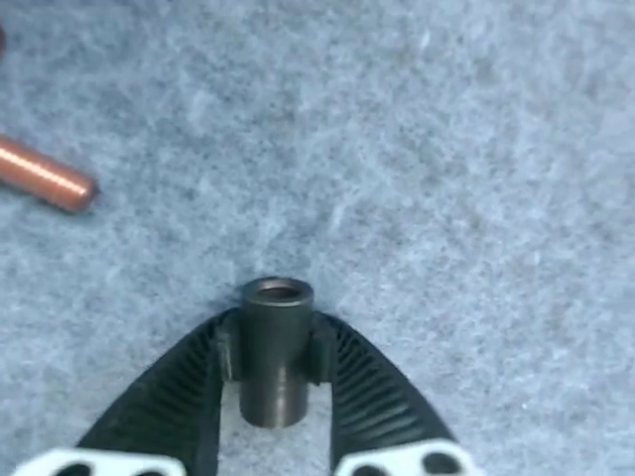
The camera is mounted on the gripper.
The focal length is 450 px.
Is the dark sleeve seen at <275, 297> further away from the camera than point <427, 449>? Yes or no?
Answer: Yes
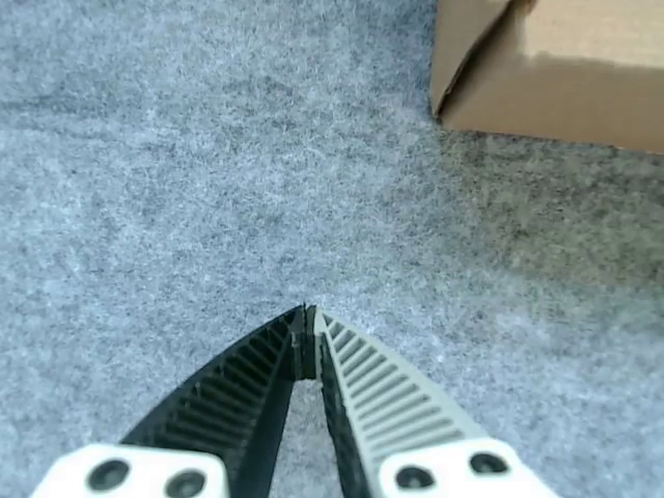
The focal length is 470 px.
Is point <398, 200> further away from the camera than point <500, 94>? Yes or no?
Answer: Yes
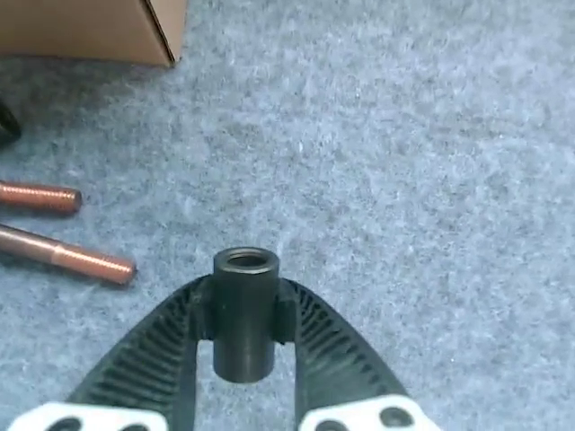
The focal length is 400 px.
Is the black sleeve seen at <245, 338> further away from the camera than point <344, 256>? Yes or no?
Answer: No
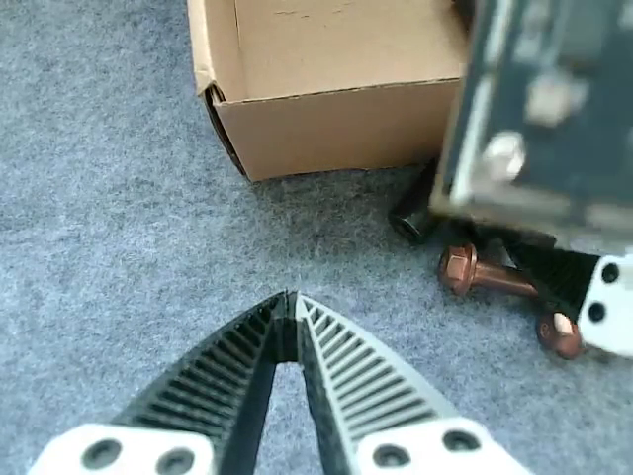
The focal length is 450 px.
Is point <32, 52> further away from the camera than the cardboard box seen at <336, 129>? Yes or no?
Answer: Yes
